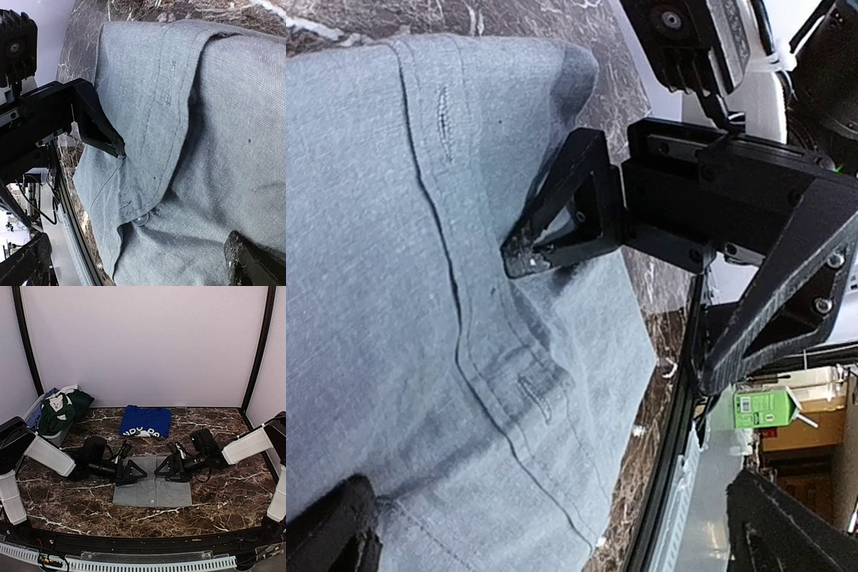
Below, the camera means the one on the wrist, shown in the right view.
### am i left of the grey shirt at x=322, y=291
no

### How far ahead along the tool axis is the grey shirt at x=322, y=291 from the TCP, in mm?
10 mm

